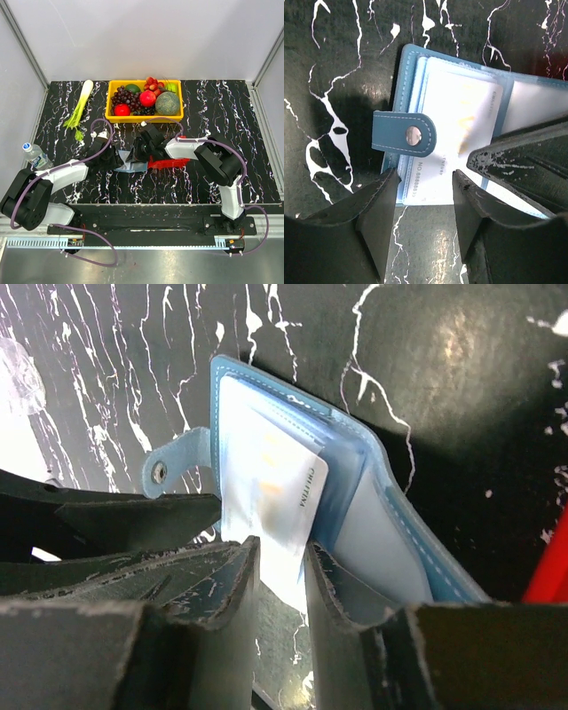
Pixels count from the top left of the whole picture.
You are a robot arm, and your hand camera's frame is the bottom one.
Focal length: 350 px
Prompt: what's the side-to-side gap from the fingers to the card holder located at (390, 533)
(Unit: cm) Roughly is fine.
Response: 3 centimeters to the right

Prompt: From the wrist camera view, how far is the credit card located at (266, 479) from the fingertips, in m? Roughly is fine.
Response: Approximately 0.03 meters

